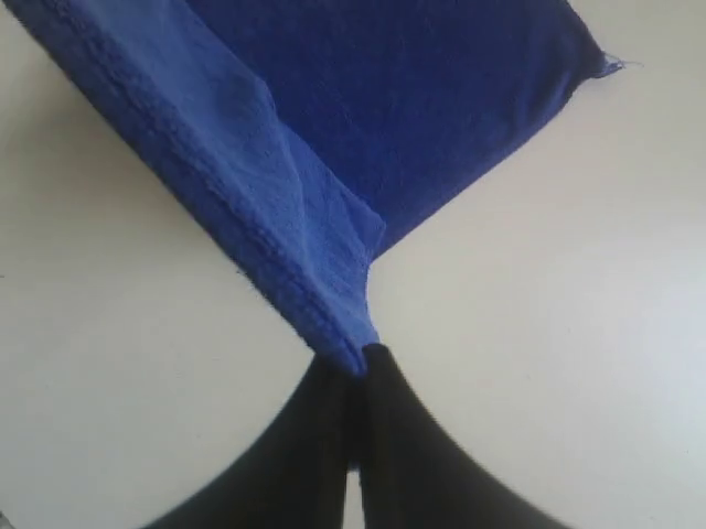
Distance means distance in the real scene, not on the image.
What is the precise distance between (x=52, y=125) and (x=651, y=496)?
0.499 meters

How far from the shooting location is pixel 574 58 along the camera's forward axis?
420 mm

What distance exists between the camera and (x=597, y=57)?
43.1 cm

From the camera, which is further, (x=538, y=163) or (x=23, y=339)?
(x=538, y=163)

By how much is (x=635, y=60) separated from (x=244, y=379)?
39.1 centimetres

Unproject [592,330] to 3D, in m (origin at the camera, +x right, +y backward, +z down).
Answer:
(0.182, -0.415, 0.068)

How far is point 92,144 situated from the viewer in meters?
0.361

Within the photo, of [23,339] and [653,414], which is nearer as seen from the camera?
[23,339]

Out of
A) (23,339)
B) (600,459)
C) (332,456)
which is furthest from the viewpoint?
(600,459)

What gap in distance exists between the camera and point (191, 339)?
36.2 centimetres

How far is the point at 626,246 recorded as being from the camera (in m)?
0.426

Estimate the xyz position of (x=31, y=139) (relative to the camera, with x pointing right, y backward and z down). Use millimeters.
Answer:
(-207, -355, -66)

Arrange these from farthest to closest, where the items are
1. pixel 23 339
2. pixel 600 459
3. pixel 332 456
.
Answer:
pixel 600 459 > pixel 23 339 > pixel 332 456

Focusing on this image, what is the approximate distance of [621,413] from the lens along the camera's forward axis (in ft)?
1.352

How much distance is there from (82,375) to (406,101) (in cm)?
28.5

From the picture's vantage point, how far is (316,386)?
0.095 meters

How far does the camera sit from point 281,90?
38.0cm

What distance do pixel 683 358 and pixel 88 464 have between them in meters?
0.432

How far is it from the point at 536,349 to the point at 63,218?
1.118ft

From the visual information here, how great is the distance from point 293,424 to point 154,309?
0.302m

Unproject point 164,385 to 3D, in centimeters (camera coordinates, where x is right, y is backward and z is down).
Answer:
(-12.2, -35.6, 9.4)

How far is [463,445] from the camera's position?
1.273 feet

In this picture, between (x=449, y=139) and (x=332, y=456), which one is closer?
(x=332, y=456)
